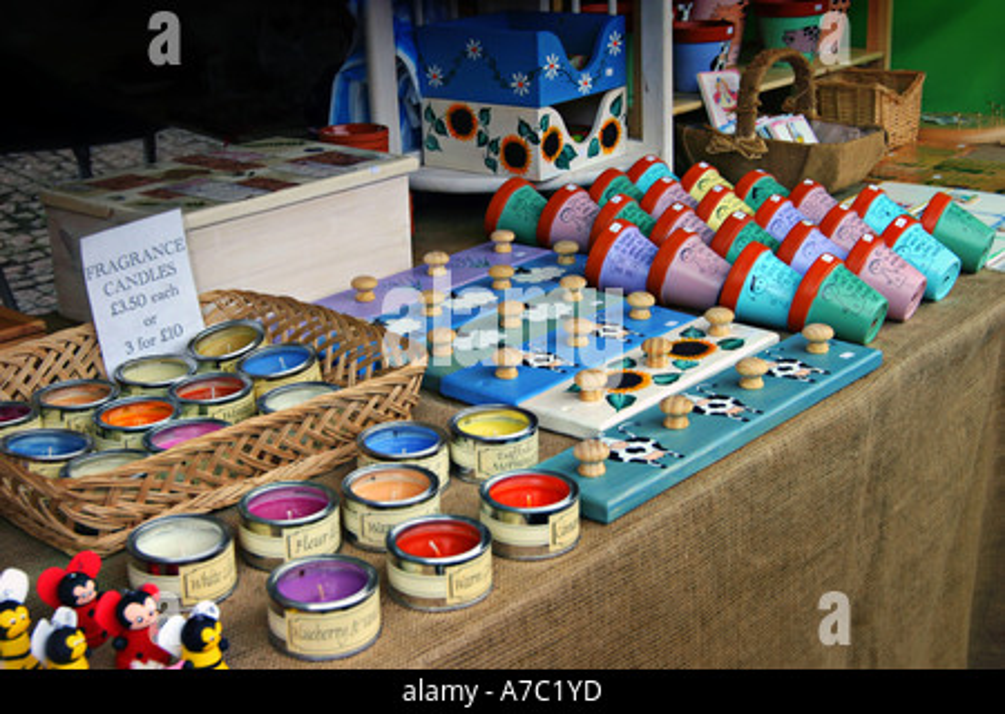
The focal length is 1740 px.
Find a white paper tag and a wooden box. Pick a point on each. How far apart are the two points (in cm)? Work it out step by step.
White paper tag: at (141, 288), depth: about 134.4 cm
Wooden box: at (251, 215), depth: about 146.2 cm
Difference across the image: about 9.5 cm
Depth difference = 146.2 - 134.4 = 11.8 cm
Distance = sqrt(difference across the image^2 + depth difference^2) = sqrt(9.5^2 + 11.8^2) = 15.1 cm
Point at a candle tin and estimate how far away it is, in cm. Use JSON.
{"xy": [324, 608], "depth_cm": 103.6}
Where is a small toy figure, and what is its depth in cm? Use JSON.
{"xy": [77, 592], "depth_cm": 103.9}
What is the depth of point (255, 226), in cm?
147.1
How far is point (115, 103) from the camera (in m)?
2.122
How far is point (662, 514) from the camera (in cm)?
118.7
